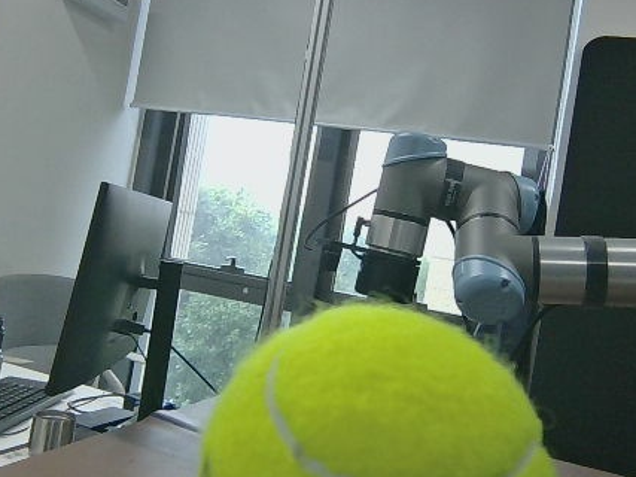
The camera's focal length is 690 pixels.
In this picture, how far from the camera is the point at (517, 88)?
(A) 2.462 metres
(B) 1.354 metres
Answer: A
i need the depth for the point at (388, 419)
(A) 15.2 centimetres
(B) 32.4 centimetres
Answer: A
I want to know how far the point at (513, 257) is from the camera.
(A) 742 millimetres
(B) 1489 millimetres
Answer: A
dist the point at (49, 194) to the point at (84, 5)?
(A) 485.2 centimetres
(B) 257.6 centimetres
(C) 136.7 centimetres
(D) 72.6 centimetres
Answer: D
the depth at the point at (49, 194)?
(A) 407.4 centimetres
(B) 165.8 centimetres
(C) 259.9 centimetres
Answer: C
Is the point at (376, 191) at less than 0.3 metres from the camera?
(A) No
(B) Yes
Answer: A
